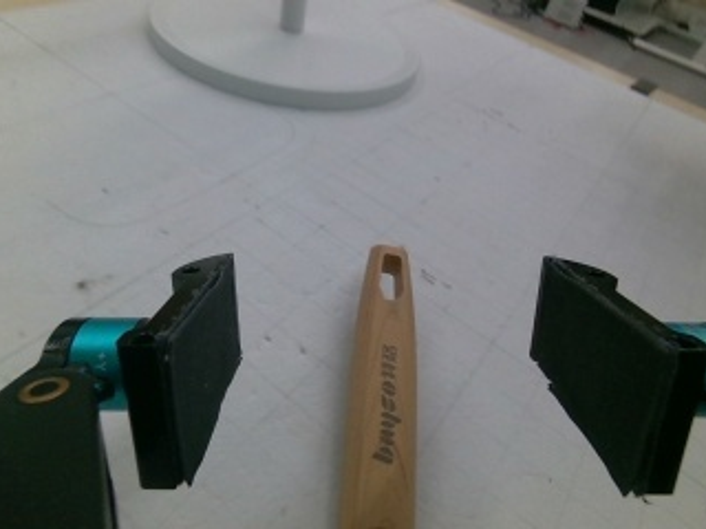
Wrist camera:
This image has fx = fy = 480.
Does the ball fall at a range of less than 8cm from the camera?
not visible

